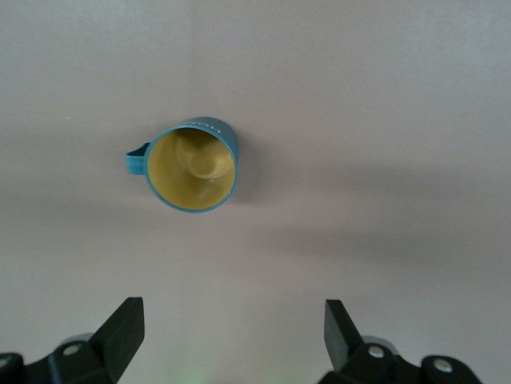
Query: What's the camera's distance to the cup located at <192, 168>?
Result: 36.4 cm
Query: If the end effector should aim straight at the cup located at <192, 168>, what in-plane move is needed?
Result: left 6.3 cm, then up 6.5 cm
